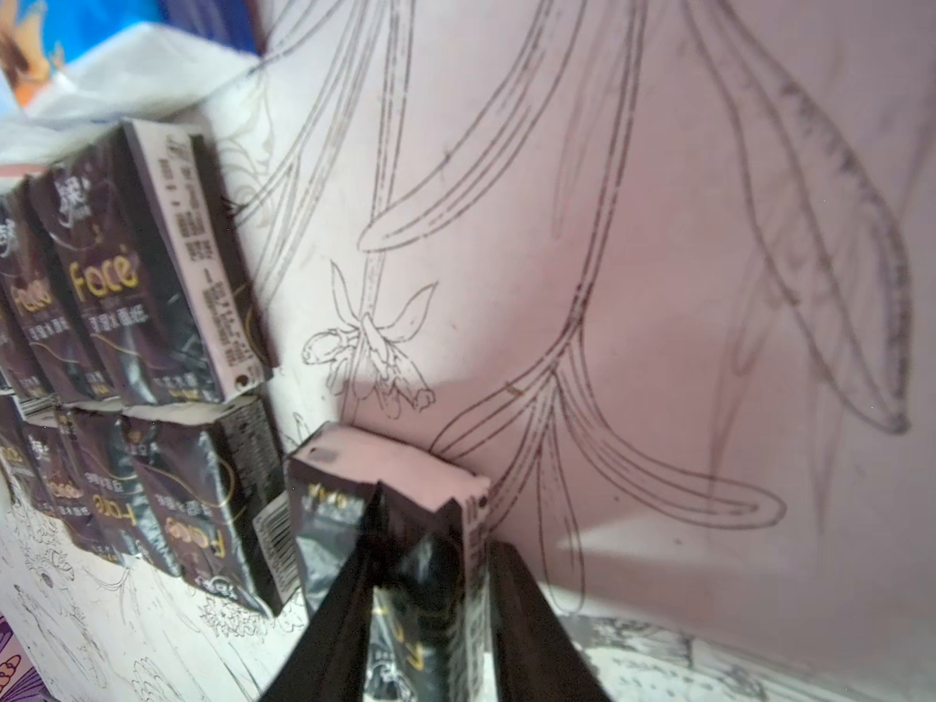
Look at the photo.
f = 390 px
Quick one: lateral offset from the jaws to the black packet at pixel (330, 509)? Just about 1.0 in to the left.
